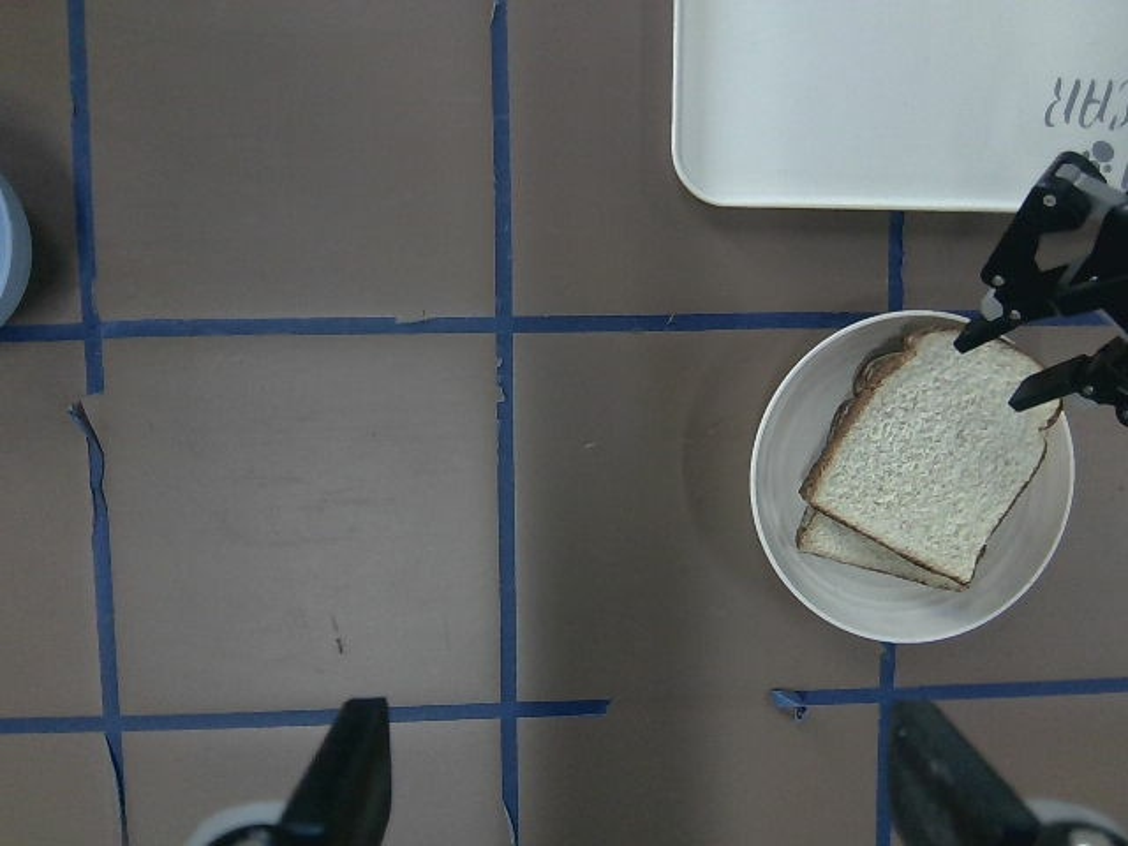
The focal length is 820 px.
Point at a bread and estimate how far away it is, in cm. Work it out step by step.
Pixel: (926, 462)
Edge pixels: (844, 410), (1013, 501)
Span in pixels = √((1013 - 844)² + (501 - 410)²) = 192 px
Real span ≈ 10.5 cm
Depth = focal length · real span / span in pixels = 820 · 10.5 / 192 = 44.8 cm
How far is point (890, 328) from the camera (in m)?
0.479
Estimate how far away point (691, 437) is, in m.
0.499
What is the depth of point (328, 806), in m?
0.112
